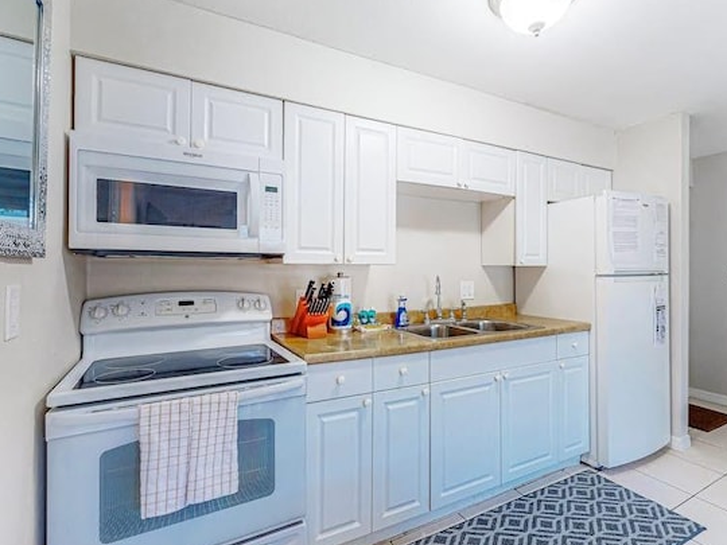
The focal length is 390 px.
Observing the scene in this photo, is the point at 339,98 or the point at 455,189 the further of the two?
the point at 455,189

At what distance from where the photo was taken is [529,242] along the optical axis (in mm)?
2587

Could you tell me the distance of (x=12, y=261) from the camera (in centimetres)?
101

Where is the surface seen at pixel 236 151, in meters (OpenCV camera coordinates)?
(-0.56, -0.54, 1.77)

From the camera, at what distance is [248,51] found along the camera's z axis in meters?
1.79

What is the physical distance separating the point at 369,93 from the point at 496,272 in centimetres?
159

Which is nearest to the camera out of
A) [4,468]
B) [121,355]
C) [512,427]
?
[4,468]

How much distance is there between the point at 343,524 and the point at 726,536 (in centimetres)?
179

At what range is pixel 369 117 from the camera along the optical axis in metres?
2.05

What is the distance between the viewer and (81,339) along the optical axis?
1674 millimetres

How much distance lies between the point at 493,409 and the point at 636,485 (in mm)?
1041

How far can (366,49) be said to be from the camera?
197cm

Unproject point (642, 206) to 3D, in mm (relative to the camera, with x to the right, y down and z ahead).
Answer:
(1787, -420, 2372)

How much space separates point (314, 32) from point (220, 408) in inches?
66.5

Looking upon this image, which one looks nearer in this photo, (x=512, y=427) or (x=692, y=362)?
(x=512, y=427)

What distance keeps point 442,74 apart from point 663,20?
1035 mm

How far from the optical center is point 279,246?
1734mm

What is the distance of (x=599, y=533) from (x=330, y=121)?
7.80 feet

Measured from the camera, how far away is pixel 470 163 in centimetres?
234

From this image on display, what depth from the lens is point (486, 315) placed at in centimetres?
279

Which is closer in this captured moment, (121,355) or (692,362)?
(121,355)

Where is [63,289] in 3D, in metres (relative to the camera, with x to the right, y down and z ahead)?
(-1.06, 0.06, 1.45)

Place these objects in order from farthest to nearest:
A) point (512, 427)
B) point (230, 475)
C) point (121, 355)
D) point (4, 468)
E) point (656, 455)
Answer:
point (656, 455) > point (512, 427) > point (121, 355) > point (230, 475) > point (4, 468)
